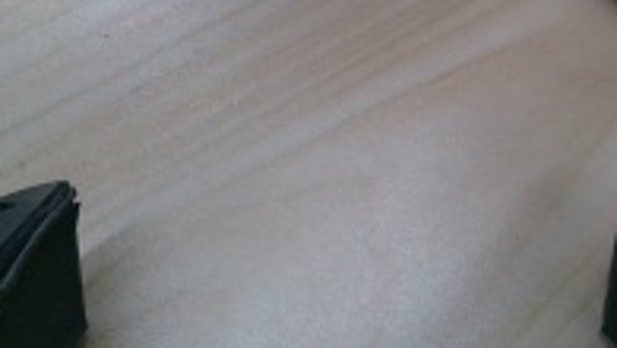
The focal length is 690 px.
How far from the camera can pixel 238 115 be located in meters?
0.122

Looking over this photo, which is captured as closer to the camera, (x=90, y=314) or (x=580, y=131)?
(x=90, y=314)

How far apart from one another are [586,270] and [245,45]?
0.071m

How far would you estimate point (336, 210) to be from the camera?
0.375ft

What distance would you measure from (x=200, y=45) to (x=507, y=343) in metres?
0.075

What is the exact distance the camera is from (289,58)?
12.9cm

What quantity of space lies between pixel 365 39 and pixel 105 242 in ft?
0.200

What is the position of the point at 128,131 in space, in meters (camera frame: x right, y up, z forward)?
(-0.032, 0.008, 0.119)

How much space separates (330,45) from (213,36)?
22 millimetres

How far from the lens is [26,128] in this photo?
0.119 m

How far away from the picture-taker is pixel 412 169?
0.119 m

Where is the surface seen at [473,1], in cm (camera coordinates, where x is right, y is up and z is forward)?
(3.2, 3.4, 13.8)

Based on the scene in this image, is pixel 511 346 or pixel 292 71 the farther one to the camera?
pixel 292 71

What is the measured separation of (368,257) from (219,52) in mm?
48

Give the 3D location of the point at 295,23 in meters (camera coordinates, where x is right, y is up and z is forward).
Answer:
(-0.003, 0.029, 0.133)

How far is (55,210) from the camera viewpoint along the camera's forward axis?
0.082 metres

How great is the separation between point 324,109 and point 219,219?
2.8 cm

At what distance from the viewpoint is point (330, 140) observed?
12.1 cm

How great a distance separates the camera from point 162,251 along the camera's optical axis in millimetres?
109

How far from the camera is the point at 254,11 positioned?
13.4cm
